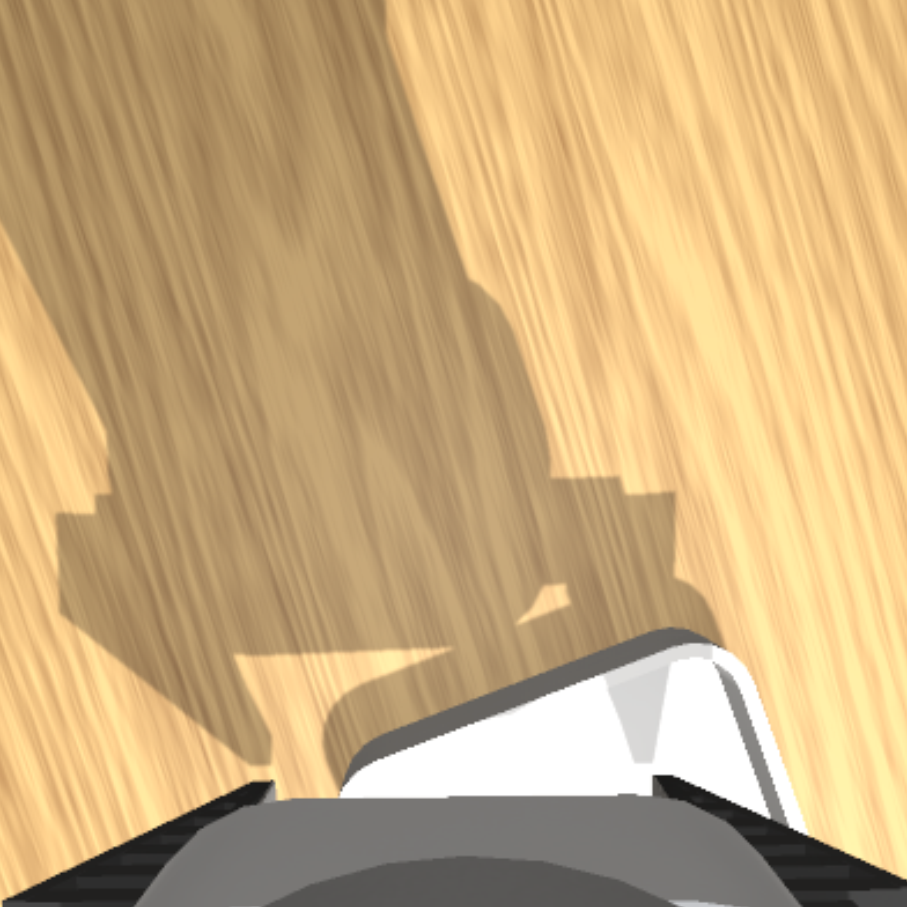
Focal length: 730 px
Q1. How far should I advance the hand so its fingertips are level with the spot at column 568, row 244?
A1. 0.010 metres

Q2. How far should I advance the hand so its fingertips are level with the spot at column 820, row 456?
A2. 0.012 metres

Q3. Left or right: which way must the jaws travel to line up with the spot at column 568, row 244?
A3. right

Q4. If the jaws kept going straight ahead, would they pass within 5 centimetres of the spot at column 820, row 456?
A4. nope

